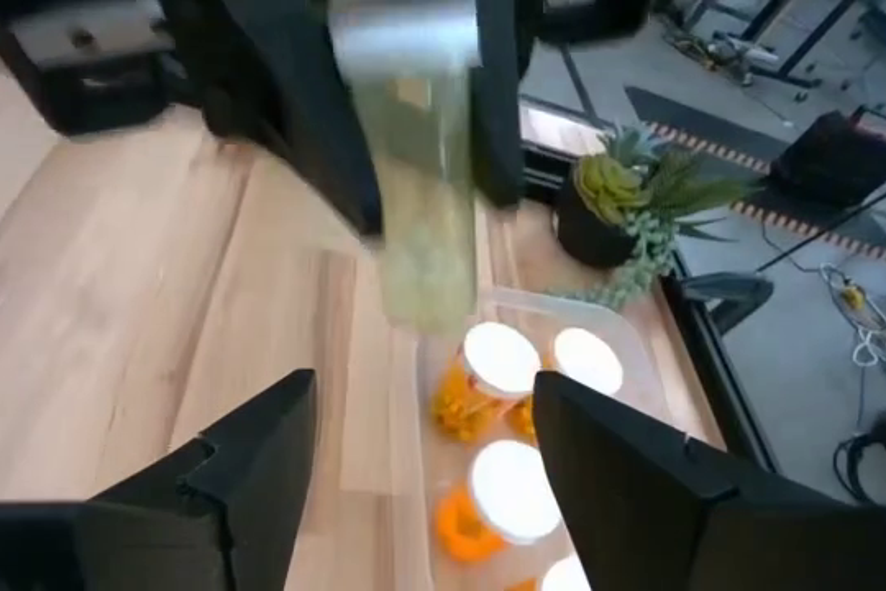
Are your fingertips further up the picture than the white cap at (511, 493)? Yes.
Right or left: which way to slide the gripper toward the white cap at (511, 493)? Right, judging by the image.
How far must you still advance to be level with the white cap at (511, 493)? 3.8 inches forward.
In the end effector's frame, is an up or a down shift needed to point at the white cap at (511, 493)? Go down.
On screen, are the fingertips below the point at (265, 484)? No.
